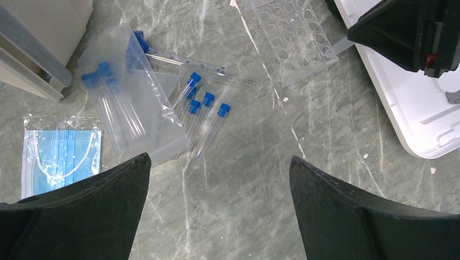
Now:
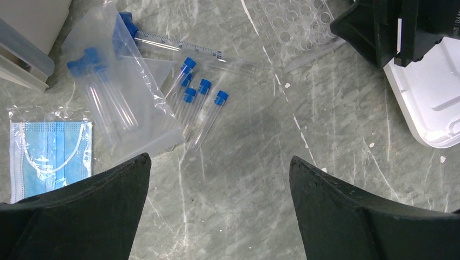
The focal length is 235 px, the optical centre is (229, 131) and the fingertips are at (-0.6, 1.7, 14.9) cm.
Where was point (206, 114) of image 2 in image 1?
[209, 124]
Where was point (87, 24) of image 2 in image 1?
[102, 41]
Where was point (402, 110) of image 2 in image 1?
[392, 123]
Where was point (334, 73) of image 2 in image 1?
[329, 88]
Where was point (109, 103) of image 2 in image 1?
[119, 113]
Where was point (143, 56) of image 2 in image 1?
[153, 70]
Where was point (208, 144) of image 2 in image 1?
[210, 153]
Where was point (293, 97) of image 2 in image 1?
[291, 110]
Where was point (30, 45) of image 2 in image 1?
[52, 58]
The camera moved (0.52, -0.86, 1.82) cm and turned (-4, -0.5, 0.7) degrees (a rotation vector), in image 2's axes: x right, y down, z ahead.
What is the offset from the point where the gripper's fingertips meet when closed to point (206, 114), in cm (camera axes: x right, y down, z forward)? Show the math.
Match in image 1: (209, 124)
Lens distortion: small
With the camera's turn undone = (209, 124) rotated by (4, 0.5, -0.7) degrees = (211, 108)
Disparity in y = 108 - 114 = -6 px, too small to triangulate
Depth ≈ 30.3 cm
Right of the camera = (x - centre x) × depth / focal length = (206 - 229) × 30.3 / 235 = -3.0 cm
Down from the camera = (y - centre y) × depth / focal length = (114 - 131) × 30.3 / 235 = -2.2 cm
Offset = (right, down, depth) - fingertips = (-3.0, -2.2, 30.3) - (-0.6, 1.7, 14.9) = (-2.4, -3.9, 15.4) cm
Between the fingers? no
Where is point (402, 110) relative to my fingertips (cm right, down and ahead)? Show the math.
Match in image 1: (392, 123)
Lens distortion: small
With the camera's turn undone = (392, 123) rotated by (4, 0.5, -0.7) degrees = (396, 104)
Disparity in x = 396 - 402 = -6 px, too small to triangulate
Depth ≈ 27.7 cm
Right of the camera ≈ 20.7 cm
Down from the camera ≈ -2.5 cm
Offset = (right, down, depth) - fingertips = (20.7, -2.5, 27.7) - (-0.6, 1.7, 14.9) = (21.3, -4.2, 12.8) cm
Between the fingers? no
